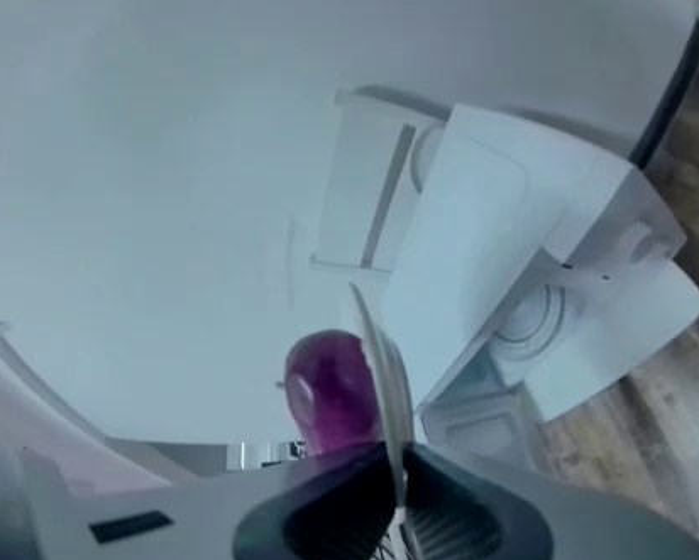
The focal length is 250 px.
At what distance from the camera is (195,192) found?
47.1 centimetres

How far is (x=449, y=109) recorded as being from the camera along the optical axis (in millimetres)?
402

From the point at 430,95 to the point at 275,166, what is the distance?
11.82 inches

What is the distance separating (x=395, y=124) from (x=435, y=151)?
0.087m

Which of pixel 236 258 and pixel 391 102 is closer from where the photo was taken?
pixel 391 102

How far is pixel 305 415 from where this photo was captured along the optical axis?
10.7 cm

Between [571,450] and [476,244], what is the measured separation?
91.4cm

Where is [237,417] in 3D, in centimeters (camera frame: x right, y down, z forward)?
(-54.4, 61.6, 108.4)

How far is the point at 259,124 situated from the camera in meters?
0.411

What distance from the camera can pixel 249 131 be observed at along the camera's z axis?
41.6 centimetres

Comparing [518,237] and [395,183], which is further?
[395,183]

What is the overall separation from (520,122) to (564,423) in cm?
97.7

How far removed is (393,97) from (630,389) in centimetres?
96.6

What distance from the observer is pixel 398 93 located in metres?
0.389

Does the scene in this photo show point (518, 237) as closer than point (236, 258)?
Yes

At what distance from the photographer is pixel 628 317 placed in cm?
24.5

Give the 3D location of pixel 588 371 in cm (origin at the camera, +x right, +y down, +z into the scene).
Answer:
(40.6, 15.2, 30.2)

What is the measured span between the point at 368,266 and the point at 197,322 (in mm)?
499

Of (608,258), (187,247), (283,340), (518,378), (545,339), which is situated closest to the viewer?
(608,258)

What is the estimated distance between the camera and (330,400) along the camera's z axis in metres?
0.103

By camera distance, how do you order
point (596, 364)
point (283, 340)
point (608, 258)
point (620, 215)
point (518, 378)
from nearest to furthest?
point (620, 215) < point (608, 258) < point (596, 364) < point (518, 378) < point (283, 340)

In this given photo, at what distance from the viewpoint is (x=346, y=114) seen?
401mm

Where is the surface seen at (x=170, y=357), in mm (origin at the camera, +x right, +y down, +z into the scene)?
(-600, 236, 767)
